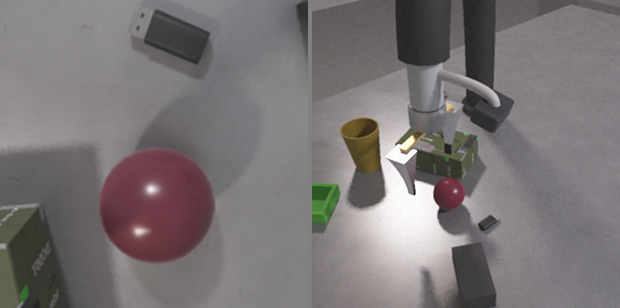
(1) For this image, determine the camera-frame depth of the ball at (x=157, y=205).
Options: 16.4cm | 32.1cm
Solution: 16.4cm
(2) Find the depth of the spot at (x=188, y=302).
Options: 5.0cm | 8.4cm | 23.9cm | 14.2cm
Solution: 23.9cm
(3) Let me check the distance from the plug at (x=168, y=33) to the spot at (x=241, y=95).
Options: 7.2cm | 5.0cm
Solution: 5.0cm
